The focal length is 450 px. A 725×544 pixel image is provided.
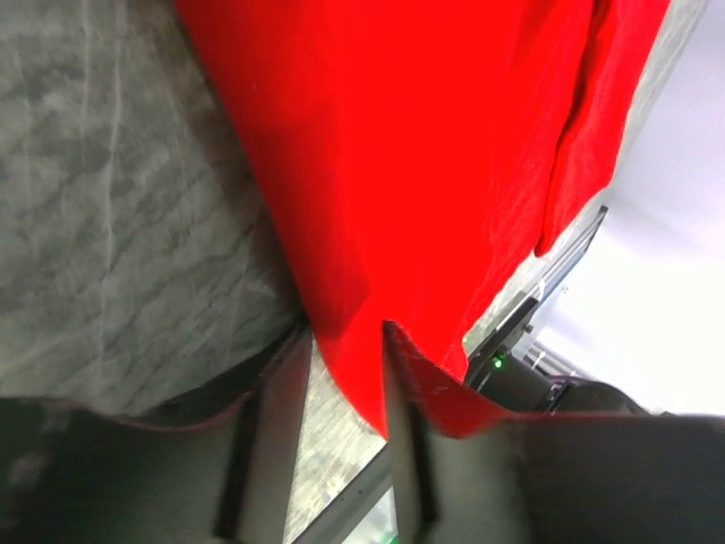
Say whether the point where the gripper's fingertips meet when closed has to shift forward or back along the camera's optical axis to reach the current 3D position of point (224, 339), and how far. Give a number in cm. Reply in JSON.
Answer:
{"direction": "back", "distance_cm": 2.7}

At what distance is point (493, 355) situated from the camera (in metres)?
0.426

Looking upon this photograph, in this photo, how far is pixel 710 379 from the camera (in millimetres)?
587

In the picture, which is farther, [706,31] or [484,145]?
[706,31]

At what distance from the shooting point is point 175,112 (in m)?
0.078

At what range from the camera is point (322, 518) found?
0.309 metres

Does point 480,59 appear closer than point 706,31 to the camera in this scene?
Yes

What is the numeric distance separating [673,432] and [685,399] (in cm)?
76.0

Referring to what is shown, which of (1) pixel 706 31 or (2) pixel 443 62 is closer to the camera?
(2) pixel 443 62

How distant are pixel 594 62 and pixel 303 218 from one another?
0.185 meters

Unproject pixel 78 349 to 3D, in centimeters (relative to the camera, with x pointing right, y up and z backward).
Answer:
(-5.7, -1.5, -8.9)

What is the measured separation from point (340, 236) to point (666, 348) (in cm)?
65.7

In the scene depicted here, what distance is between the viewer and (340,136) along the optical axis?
105mm

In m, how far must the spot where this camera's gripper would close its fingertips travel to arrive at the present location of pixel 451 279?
0.089

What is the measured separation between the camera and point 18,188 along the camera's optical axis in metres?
0.066

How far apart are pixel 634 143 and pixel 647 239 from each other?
12.7 centimetres

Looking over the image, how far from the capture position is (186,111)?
79mm

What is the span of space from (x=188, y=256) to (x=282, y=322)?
4.9cm

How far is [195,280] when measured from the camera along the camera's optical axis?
0.337 feet

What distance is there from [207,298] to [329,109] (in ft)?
0.176

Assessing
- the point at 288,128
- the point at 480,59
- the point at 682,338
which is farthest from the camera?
the point at 682,338

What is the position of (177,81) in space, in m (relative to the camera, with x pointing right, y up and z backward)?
(-0.031, 0.033, -0.075)

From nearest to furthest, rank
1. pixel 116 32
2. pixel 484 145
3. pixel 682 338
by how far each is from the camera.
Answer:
pixel 116 32
pixel 484 145
pixel 682 338

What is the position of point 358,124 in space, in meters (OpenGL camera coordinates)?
(-0.001, 0.037, -0.110)

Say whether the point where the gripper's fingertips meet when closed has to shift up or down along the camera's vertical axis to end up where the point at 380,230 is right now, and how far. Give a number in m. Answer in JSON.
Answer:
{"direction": "up", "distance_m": 0.032}

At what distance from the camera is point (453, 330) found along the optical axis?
25.5cm

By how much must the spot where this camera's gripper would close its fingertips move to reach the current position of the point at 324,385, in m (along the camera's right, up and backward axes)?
(-0.010, -0.030, -0.042)
